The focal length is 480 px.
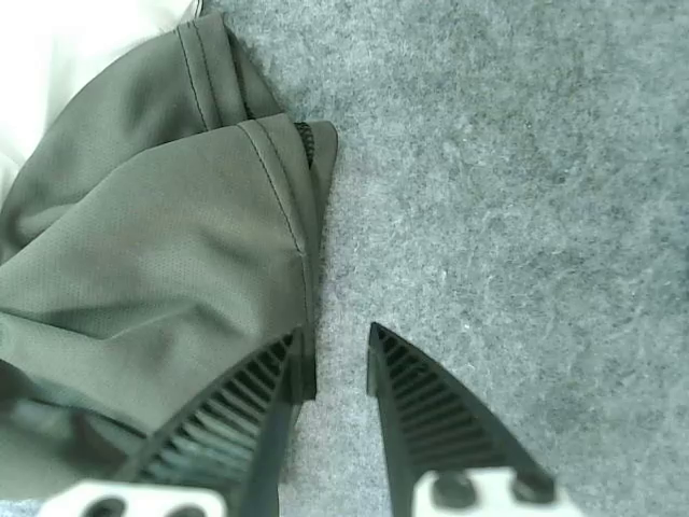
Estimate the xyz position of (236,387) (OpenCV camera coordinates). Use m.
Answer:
(-0.023, 0.028, 0.105)

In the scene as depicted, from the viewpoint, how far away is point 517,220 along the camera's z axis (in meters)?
0.228

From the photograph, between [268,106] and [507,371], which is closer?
[268,106]

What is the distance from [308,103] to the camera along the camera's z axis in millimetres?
218

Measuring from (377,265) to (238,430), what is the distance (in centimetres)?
15.1

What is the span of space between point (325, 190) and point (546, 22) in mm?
118

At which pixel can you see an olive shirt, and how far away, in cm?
(141, 248), 18.4 cm

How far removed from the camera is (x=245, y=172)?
0.187 m

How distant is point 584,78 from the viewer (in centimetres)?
21.3

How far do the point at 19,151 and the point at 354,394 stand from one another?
0.594ft

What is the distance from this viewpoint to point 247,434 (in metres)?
0.090

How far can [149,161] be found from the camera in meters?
0.180

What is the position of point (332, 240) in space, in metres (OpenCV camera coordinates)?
(-0.005, -0.009, 0.232)

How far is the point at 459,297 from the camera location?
0.237 m

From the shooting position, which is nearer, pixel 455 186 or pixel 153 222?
pixel 153 222

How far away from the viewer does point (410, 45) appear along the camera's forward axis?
0.695ft

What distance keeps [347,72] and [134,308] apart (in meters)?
0.134

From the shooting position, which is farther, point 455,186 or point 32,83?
point 455,186
